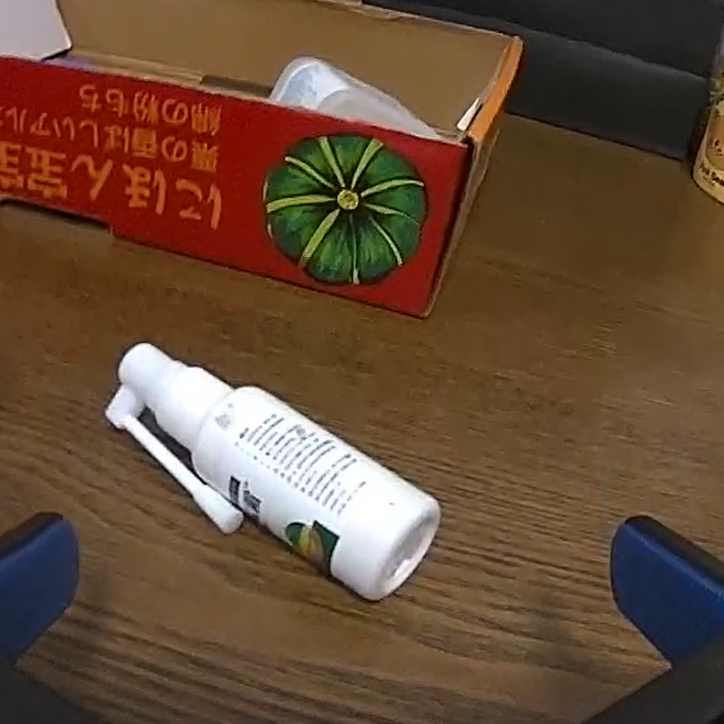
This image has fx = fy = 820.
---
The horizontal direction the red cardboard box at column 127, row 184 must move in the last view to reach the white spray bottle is right.
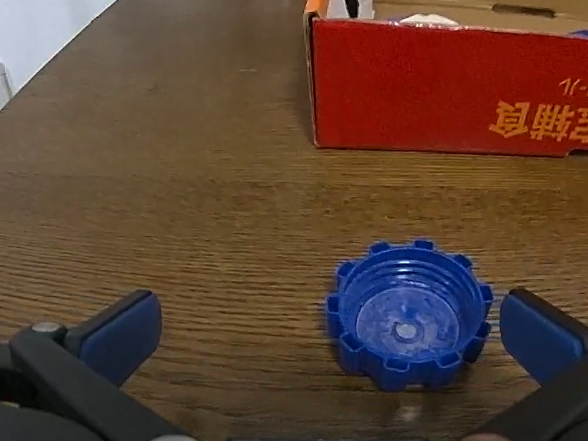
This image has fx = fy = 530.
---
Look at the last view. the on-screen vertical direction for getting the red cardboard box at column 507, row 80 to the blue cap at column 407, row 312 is down
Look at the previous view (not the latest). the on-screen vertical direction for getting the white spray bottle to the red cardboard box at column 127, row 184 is up
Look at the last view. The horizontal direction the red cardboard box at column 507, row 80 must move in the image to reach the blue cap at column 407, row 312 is left.
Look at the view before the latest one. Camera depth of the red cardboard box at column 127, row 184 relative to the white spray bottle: farther.
